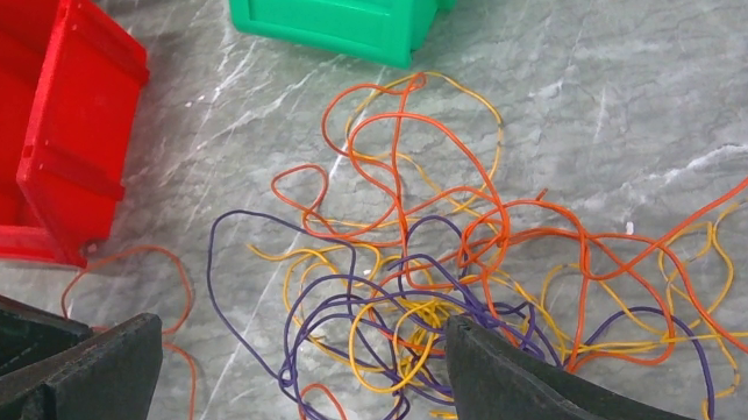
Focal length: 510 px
(1) Dragging the glossy red plastic bin at (51, 64) to the left in the image: away from the centre or toward the centre?
Solution: away from the centre
(2) To grab the glossy red plastic bin at (51, 64), should the gripper move toward the left or right side of the image?
Solution: left
